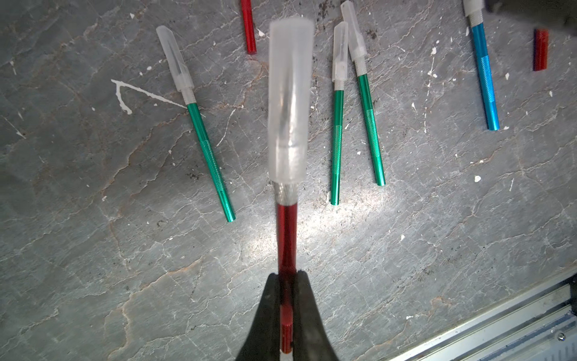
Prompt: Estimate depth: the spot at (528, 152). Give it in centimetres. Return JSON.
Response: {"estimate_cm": 21.6}

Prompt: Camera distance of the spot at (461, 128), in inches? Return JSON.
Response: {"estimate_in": 7.9}

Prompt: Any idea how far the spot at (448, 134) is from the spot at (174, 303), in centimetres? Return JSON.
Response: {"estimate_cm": 29.9}

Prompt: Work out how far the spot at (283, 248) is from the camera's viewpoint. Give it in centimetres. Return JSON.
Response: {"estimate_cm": 7.8}

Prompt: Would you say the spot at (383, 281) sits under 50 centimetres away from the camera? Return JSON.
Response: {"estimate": true}

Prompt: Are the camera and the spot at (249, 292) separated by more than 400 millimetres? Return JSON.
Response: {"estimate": false}

